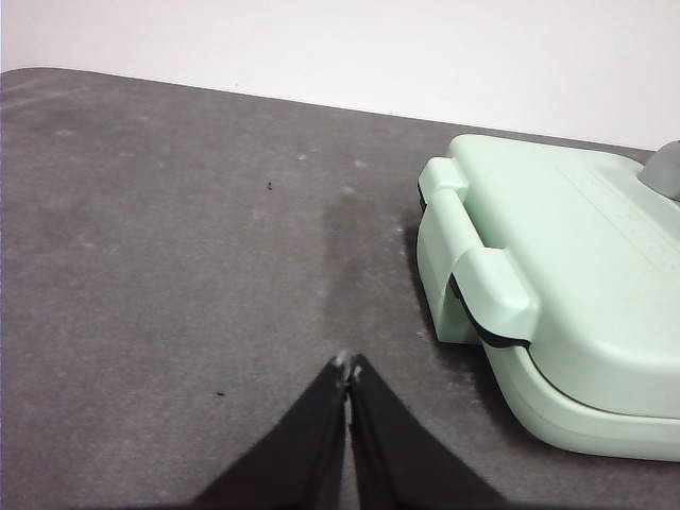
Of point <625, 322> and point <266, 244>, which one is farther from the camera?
point <266, 244>
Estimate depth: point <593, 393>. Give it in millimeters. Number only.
200
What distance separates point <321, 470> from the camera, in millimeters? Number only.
81
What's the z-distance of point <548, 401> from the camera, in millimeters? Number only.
213
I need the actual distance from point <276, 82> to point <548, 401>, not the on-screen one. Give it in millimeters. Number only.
587
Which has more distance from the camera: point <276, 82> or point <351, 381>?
point <276, 82>
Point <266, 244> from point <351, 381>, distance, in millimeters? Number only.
278
